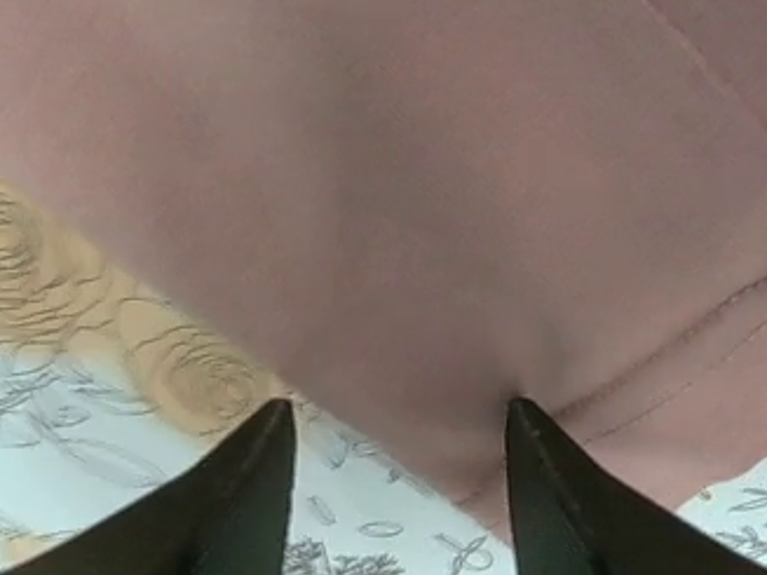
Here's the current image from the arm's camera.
Along the approach vector, what's the offset from the TCP to the pink sleeve cloth located at (x=601, y=71)? [centimetres] A rough figure will do. Write numbers in words.
Answer: Two centimetres.
Which way, and how far, should the hand shift sideways to be centered on the pink sleeve cloth located at (x=601, y=71)? [centimetres] A rough figure will do. Write numbers in words.
Answer: Right three centimetres.
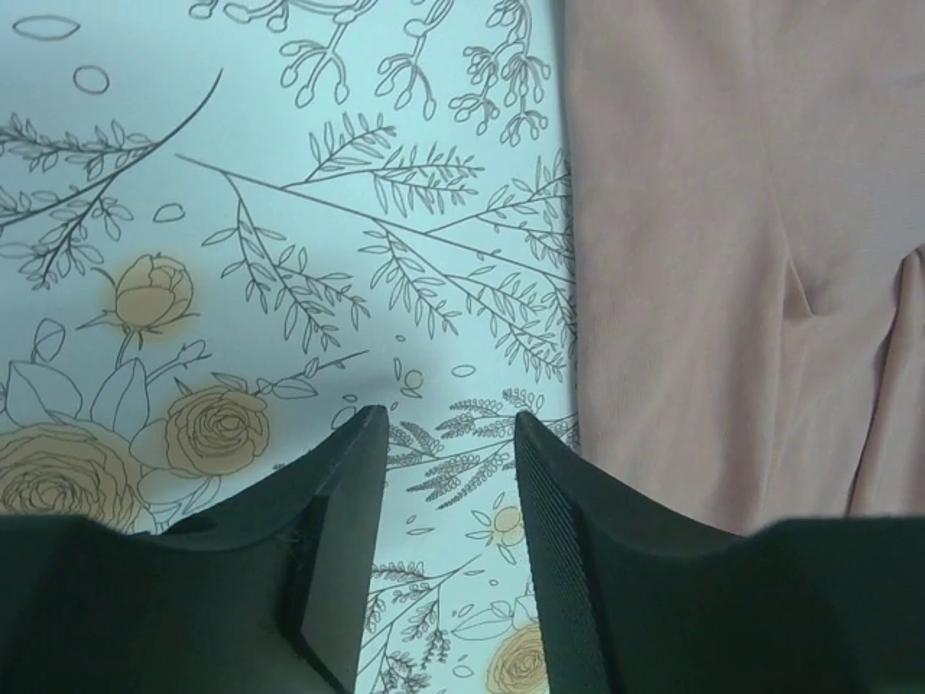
Along the approach vector, what's the offset from the TCP to the pink sleeve cloth located at (x=746, y=133)? [centimetres] A rough figure will do. Write numbers in words.
Answer: Ten centimetres.
Which way, and how far, should the hand shift sideways to be centered on the pink sleeve cloth located at (x=746, y=133)? [centimetres] A rough figure will do. Write numbers in words.
Answer: Right ten centimetres.
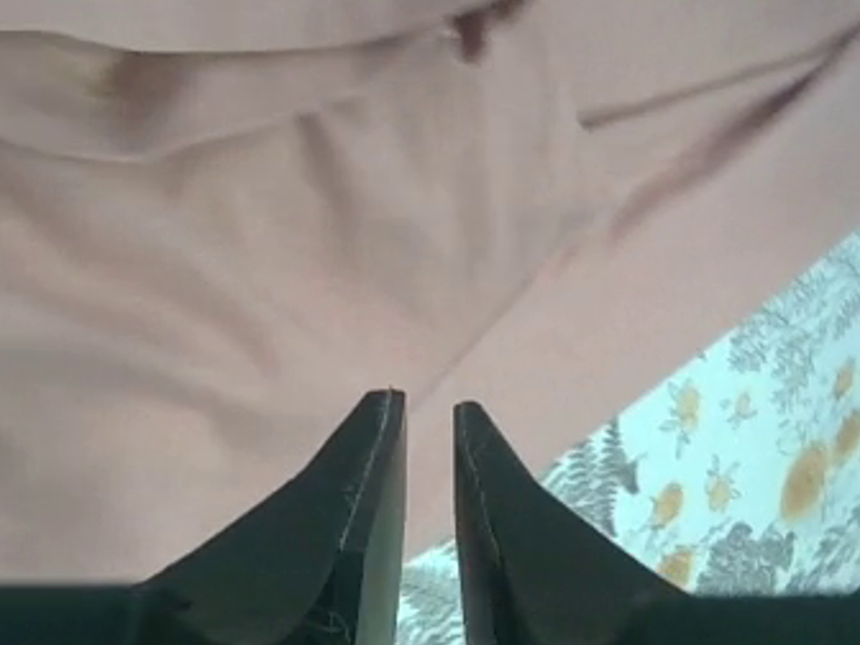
Along the approach vector, what's the offset from the TCP to the pink cloth located at (x=78, y=147)? [centimetres] A rough figure will do. Write numbers in words.
Answer: Seven centimetres.
Which way, and how far, should the hand shift sideways to be centered on the pink cloth located at (x=78, y=147)? [centimetres] A rough figure will do. Write numbers in words.
Answer: Left seven centimetres.
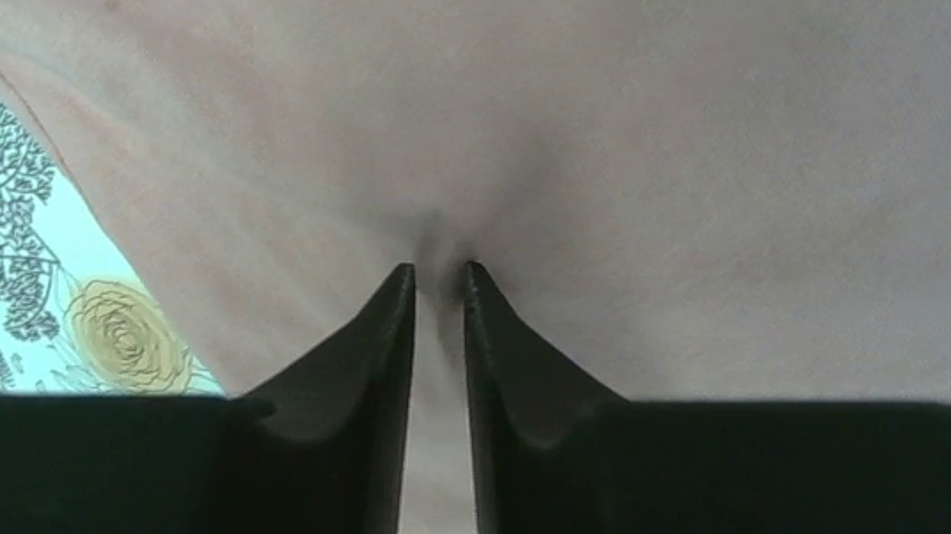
Along the approach vector, what's the offset from the TCP to the pink cloth located at (x=643, y=34)? [centimetres] A rough figure will do. Write numbers in words.
Answer: Two centimetres.
Which way, and how far, should the hand shift sideways to be centered on the pink cloth located at (x=643, y=34)? [centimetres] A rough figure will do. Write numbers in words.
Answer: Right four centimetres.
